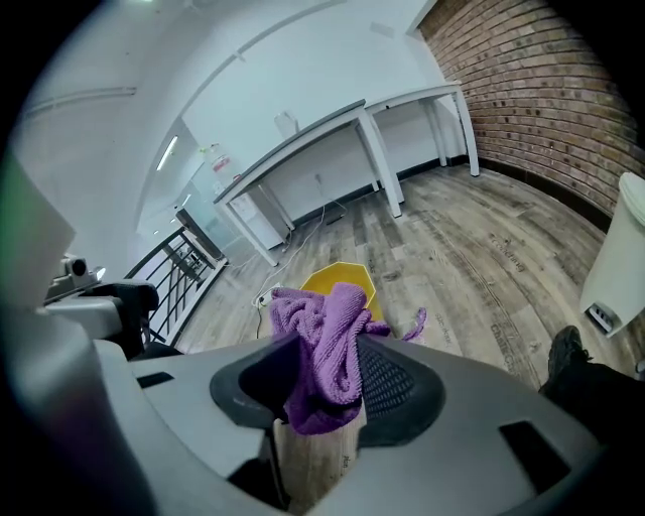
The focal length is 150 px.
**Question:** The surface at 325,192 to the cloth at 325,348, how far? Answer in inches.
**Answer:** Around 68.3 in.

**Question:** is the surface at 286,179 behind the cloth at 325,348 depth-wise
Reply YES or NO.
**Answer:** YES

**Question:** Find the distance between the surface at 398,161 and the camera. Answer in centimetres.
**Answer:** Looks like 133.8 cm.

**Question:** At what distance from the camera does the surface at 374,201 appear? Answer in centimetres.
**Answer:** The depth is 137.4 cm.

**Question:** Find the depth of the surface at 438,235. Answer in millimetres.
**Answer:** About 682 mm.

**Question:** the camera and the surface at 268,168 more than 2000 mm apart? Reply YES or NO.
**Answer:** NO

